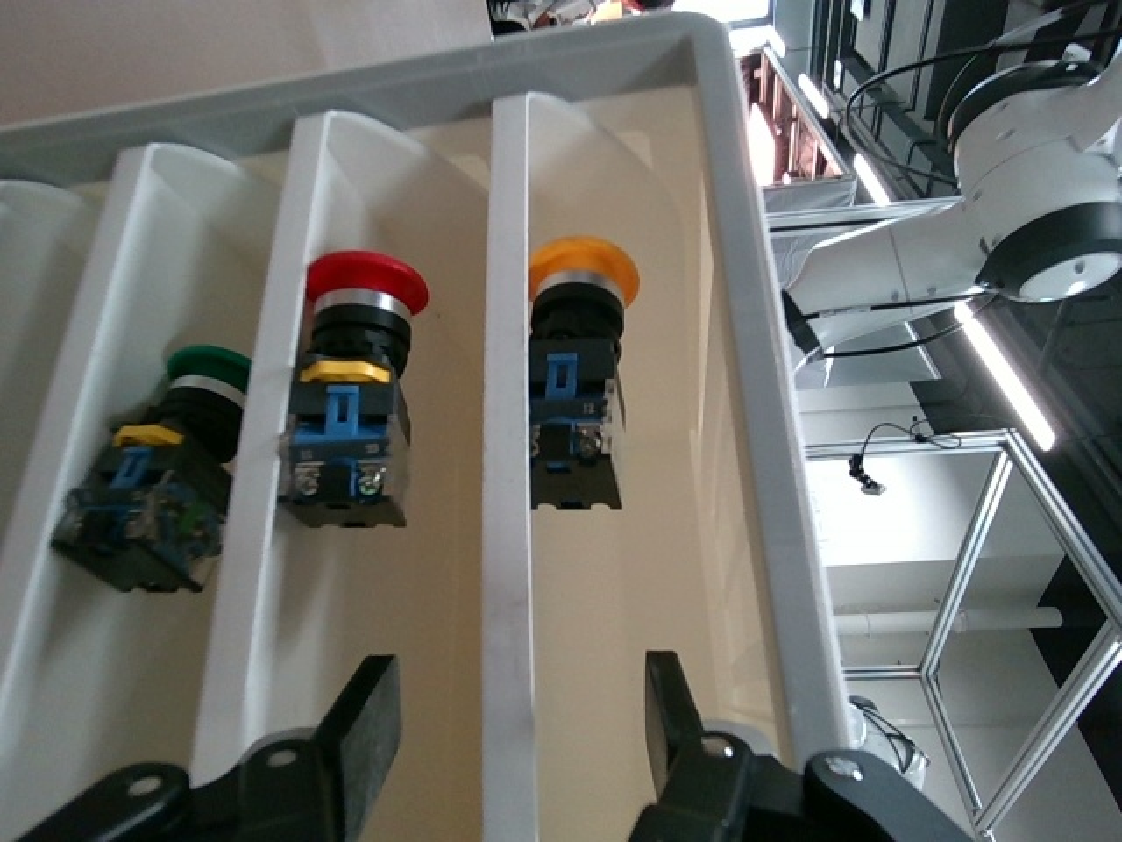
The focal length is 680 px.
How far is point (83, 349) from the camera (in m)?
0.203
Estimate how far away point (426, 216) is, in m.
0.238
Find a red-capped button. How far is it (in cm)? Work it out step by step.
Pixel: (340, 271)
Endpoints: (307, 273), (427, 287)
Size in pixels = √((427 - 307)² + (287 - 273)²) = 121 px
Real size ≈ 3.5 cm
Distance from the camera = focal length × real size / size in pixels = 680 × 3.5 / 121 = 19.7 cm
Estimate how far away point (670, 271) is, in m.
0.239
